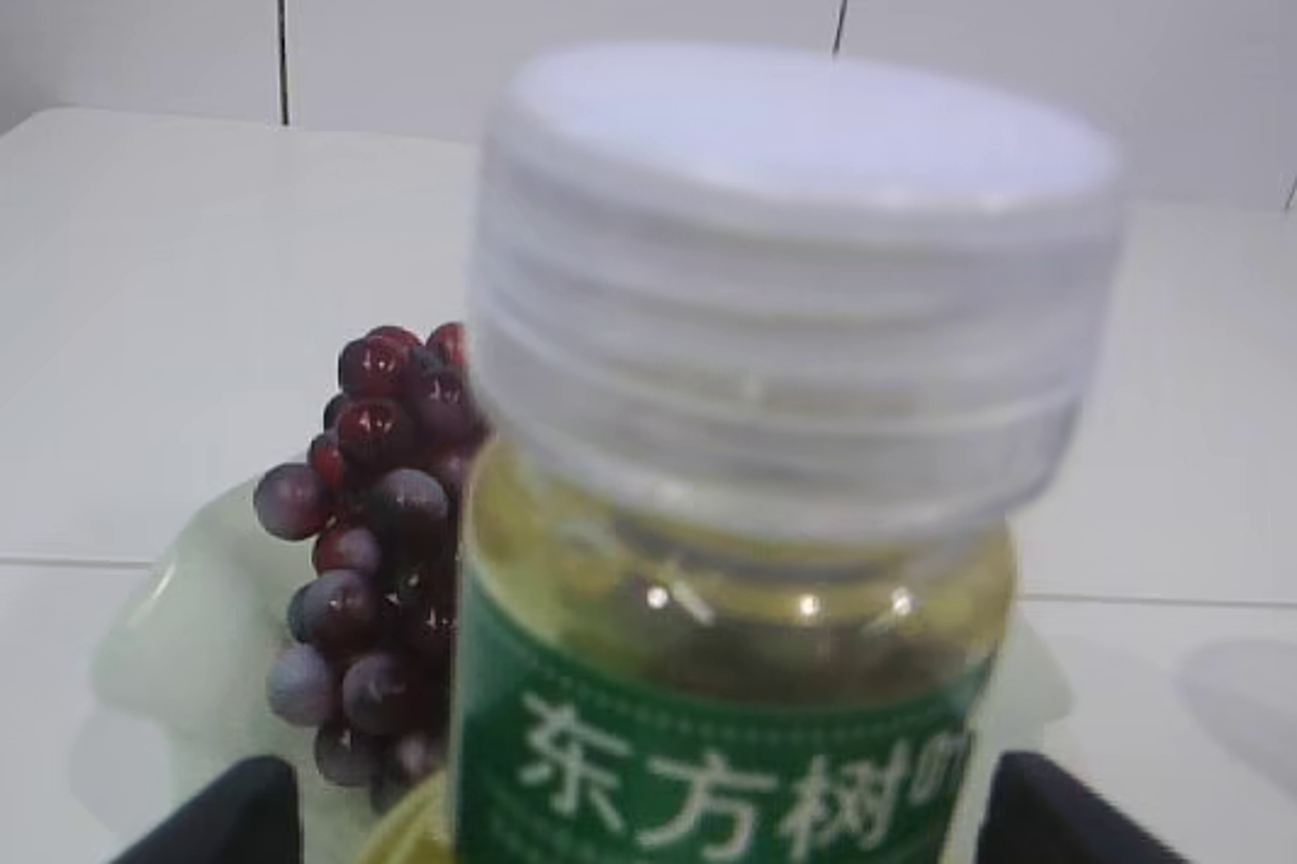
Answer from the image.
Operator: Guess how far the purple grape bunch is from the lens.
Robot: About 26.8 cm
